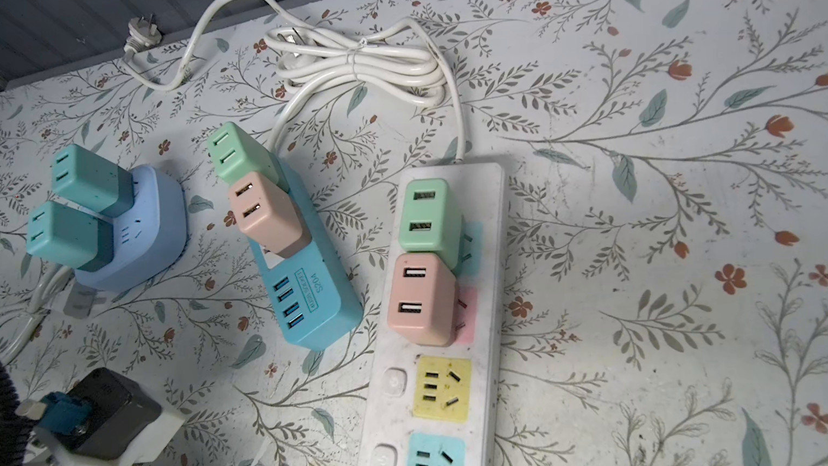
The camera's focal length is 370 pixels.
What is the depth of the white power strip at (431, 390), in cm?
23.0
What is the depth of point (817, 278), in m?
0.211
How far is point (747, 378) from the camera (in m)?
0.206
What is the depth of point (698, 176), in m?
0.244
